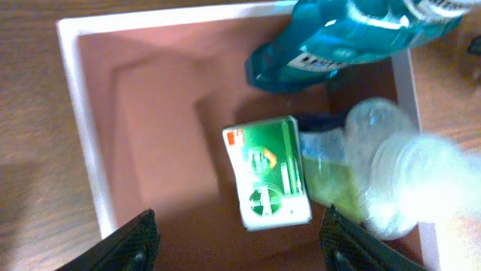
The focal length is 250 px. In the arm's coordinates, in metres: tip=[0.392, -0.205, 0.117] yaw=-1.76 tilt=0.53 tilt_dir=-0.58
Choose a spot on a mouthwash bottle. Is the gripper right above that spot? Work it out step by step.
Mouthwash bottle: pixel (341, 33)
Going straight down, the gripper lands at: (209, 178)
Error right in the picture ~ 0.051 m
Error up in the picture ~ 0.083 m
Picture right, in the arm's axes = (cos(yaw), sin(yaw)) = (cos(-1.76), sin(-1.76)) = (-0.188, -0.982)
Picture up, in the arm's axes = (-sin(yaw), cos(yaw)) = (0.982, -0.188)
Move = error right * picture right + error up * picture up = 0.051 * (-0.188, -0.982) + 0.083 * (0.982, -0.188) = (0.072, -0.066) m
New position = tip + move = (0.392, -0.205) + (0.072, -0.066) = (0.464, -0.271) m
Length of the move = sqrt(0.072**2 + (-0.066)**2) = 0.098 m
Lined up (within 0.02 m)? 0.098 >= 0.02, so no
